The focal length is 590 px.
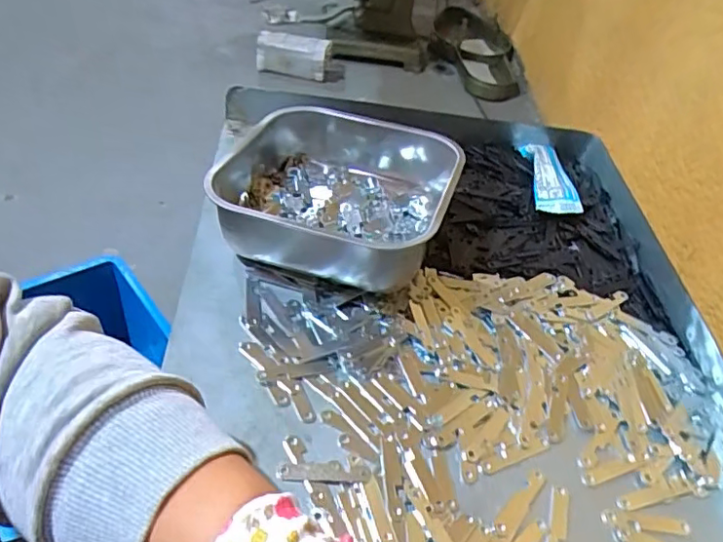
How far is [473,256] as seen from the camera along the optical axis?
0.499 metres

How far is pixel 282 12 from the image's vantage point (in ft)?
7.945

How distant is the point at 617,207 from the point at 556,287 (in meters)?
0.156

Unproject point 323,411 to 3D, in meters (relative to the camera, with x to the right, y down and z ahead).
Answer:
(-0.024, 0.090, 0.376)

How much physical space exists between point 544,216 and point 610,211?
8.2cm

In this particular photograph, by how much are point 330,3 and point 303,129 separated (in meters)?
2.159

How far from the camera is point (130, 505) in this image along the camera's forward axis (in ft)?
0.805

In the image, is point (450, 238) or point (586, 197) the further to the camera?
point (586, 197)

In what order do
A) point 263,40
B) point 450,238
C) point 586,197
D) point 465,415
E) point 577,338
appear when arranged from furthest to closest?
point 263,40
point 586,197
point 450,238
point 577,338
point 465,415

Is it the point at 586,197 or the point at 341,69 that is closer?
the point at 586,197

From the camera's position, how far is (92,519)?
24.9 centimetres

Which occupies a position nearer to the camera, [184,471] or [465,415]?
[184,471]

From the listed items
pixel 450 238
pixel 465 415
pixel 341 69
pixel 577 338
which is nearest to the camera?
pixel 465 415

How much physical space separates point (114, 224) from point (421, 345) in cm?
152.1

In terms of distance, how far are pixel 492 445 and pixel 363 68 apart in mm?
2311

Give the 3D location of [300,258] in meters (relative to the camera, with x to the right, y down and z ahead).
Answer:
(-0.045, -0.009, 0.433)

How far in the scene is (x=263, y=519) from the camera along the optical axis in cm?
23.5

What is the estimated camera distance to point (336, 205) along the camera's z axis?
514mm

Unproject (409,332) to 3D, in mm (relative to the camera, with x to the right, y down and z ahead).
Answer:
(35, 45, 430)

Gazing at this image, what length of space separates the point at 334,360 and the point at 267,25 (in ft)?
6.945

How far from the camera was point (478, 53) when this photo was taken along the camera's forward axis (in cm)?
259.2

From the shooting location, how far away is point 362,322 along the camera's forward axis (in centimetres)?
43.3

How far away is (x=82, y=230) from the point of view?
1.731 m
